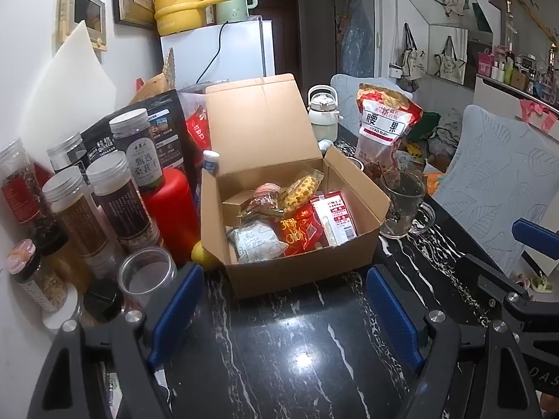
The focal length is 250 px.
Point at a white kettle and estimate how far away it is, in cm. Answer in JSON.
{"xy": [323, 116], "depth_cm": 72.8}
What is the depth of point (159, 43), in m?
1.024
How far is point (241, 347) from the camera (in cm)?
29.0
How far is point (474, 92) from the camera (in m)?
1.275
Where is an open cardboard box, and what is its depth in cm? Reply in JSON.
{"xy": [304, 269], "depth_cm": 34.1}
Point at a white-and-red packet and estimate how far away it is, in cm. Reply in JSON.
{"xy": [339, 217], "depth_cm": 42.3}
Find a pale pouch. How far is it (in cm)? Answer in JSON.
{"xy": [256, 245], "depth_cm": 38.9}
